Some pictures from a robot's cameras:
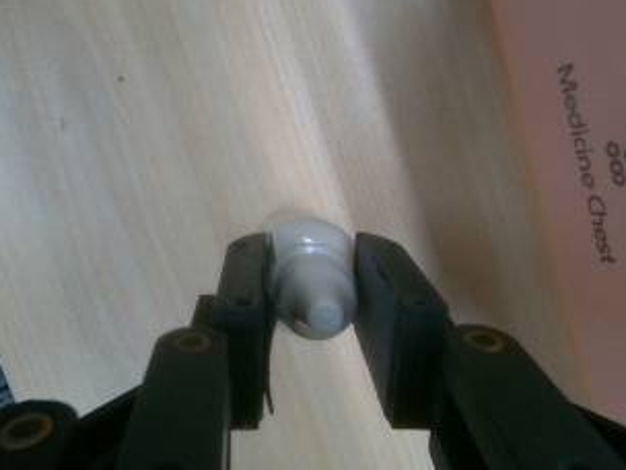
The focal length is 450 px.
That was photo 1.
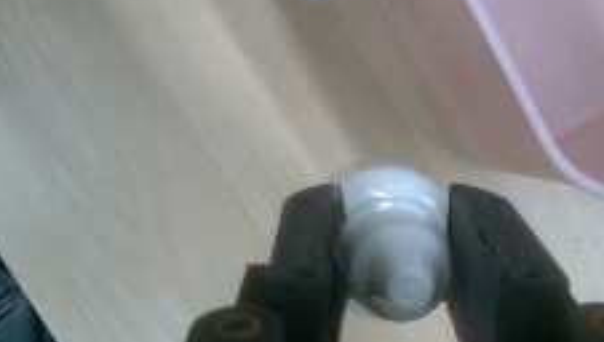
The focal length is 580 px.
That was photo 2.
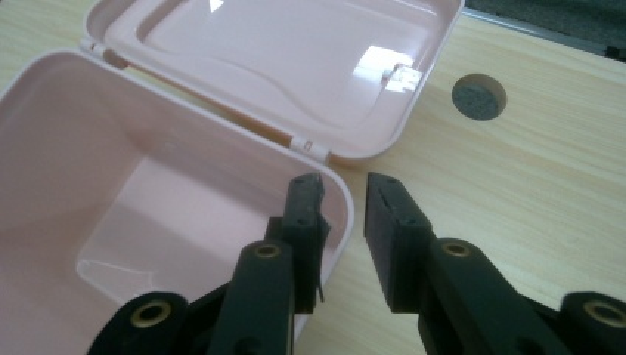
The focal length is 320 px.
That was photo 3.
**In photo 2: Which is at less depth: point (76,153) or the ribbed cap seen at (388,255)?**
Closer: the ribbed cap seen at (388,255)

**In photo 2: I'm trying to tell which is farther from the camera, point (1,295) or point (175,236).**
I think point (1,295).

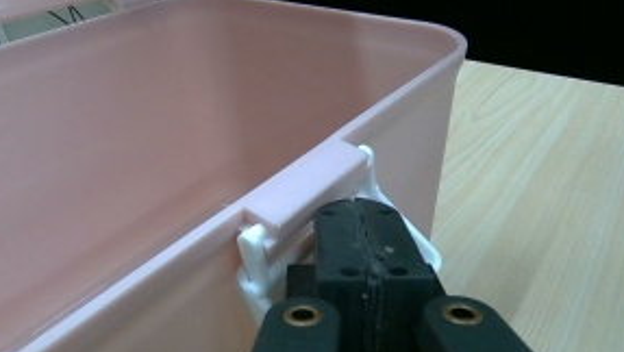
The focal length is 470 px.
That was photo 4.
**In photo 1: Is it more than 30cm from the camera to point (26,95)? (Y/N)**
N

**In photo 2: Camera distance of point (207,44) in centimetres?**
It's about 26.2cm away.

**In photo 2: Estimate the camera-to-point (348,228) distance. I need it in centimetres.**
About 9.5cm.

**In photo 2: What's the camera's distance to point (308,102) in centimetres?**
25.9cm or so.

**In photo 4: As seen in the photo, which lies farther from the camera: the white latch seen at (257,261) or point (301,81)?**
It would be point (301,81).

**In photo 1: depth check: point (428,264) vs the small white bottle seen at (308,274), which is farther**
Point (428,264) is further.

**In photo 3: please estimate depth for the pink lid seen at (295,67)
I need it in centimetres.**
It's 22.3cm away.

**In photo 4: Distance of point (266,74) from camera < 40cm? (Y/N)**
Y

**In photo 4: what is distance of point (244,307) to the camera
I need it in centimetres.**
Maybe 9.0cm.

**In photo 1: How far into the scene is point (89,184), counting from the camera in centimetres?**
The camera is 15.6cm from point (89,184).

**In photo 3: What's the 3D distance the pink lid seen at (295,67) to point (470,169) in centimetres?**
Just about 17.1cm.

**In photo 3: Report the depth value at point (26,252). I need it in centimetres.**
I'd say 23.2cm.

